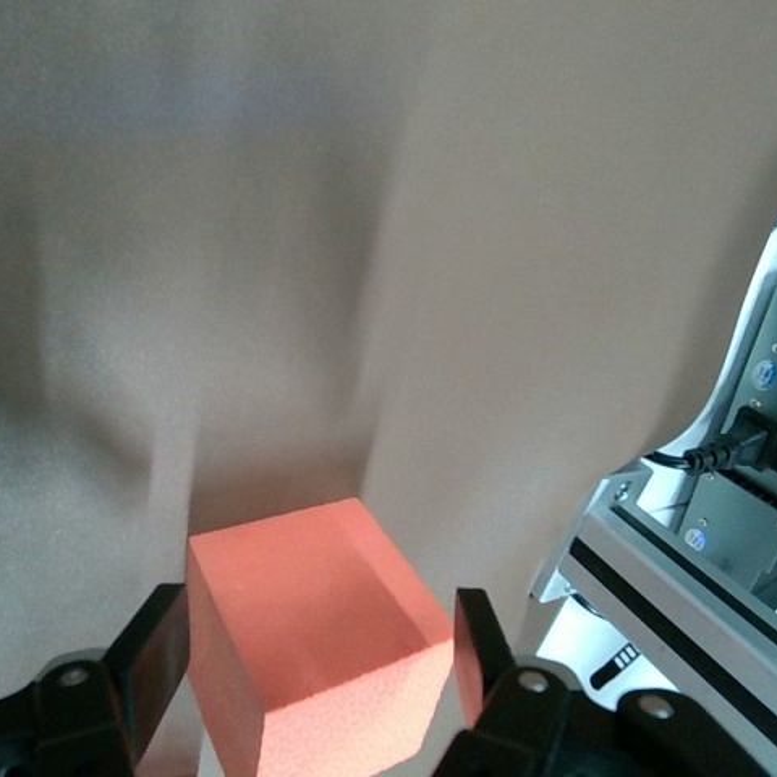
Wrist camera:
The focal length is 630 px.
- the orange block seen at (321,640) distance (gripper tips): 4 mm.
